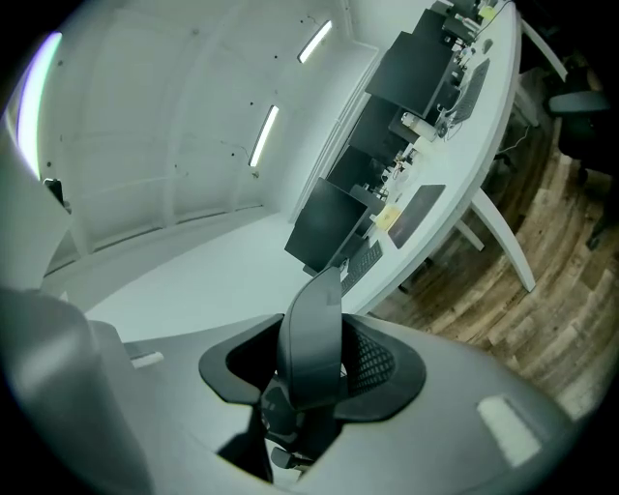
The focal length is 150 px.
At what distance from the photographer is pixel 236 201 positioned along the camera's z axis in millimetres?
3325

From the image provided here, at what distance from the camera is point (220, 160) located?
94.92 inches

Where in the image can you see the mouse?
(487, 45)

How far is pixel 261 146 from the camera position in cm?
234.1

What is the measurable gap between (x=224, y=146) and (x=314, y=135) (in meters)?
2.05

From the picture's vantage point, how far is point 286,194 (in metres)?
3.95

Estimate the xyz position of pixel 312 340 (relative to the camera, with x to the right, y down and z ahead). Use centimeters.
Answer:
(0.1, 6.1, 8.2)

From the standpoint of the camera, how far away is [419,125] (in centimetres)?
53.1

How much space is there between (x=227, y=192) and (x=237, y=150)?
3.390 feet

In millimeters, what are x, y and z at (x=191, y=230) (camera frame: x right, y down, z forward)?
(-2277, -259, 2317)

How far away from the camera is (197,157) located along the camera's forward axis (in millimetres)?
1968

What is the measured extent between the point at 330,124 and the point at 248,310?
3.99 metres

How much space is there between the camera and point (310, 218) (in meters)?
0.84

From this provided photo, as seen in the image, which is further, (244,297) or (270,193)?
(270,193)

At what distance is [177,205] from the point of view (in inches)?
86.18

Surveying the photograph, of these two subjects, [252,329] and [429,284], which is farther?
[429,284]

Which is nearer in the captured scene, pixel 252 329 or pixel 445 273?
pixel 252 329

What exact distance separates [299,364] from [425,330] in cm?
123.4
